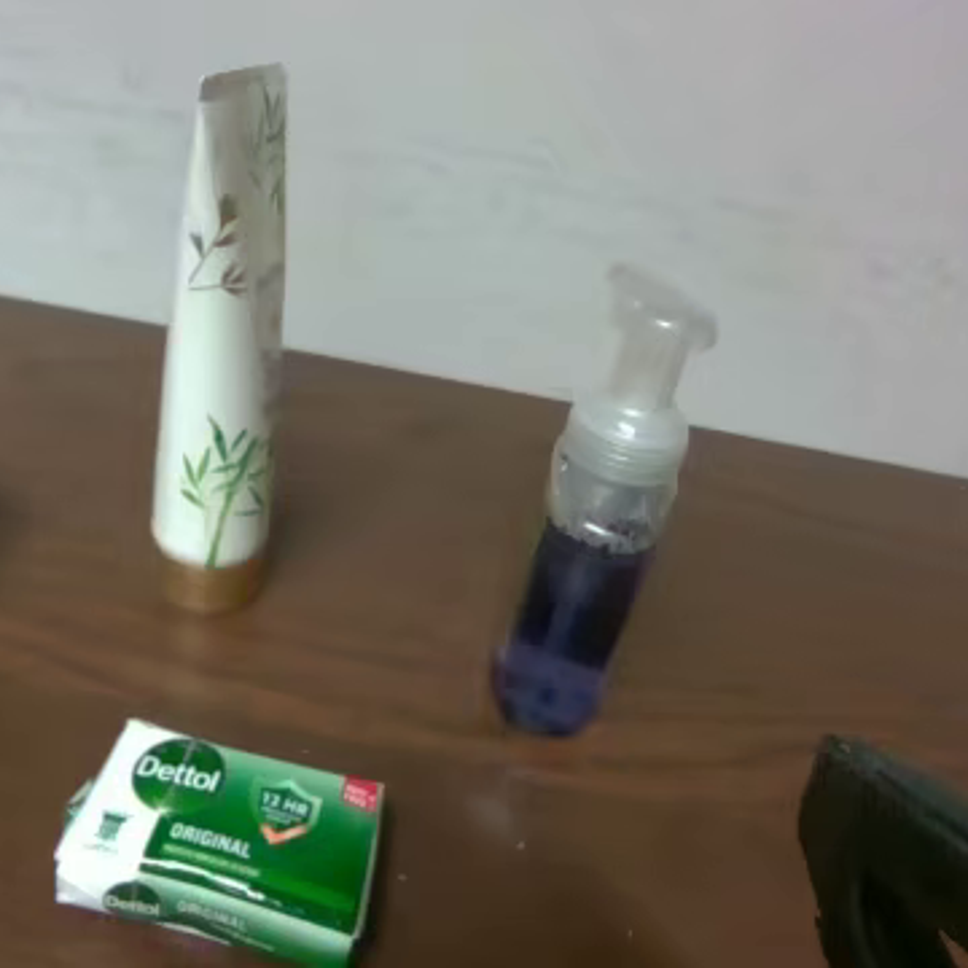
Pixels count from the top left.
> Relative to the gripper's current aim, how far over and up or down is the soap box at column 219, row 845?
Left: 42mm, down: 123mm
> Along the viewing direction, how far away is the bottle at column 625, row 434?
286mm
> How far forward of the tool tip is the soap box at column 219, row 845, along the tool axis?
107mm
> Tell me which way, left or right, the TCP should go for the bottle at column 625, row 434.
Right
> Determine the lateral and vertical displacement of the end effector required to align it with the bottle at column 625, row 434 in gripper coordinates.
Right: 83mm, down: 34mm
